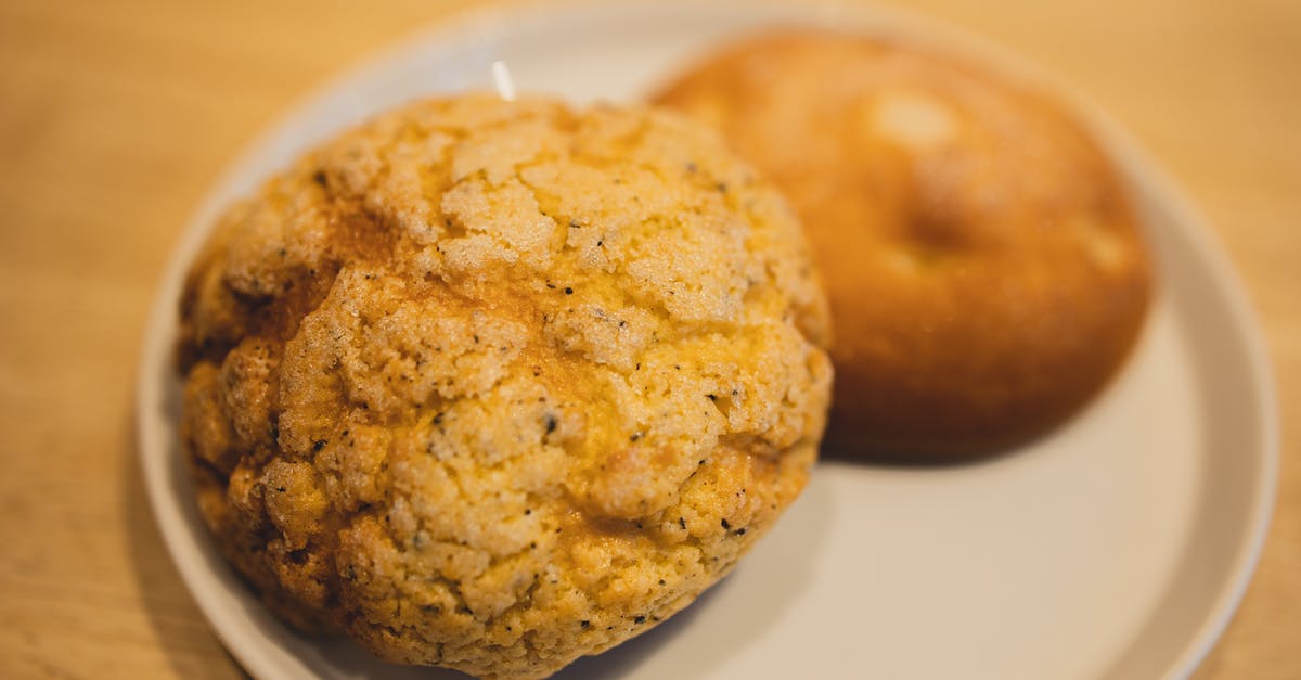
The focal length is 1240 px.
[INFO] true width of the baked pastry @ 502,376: 10.0 centimeters.
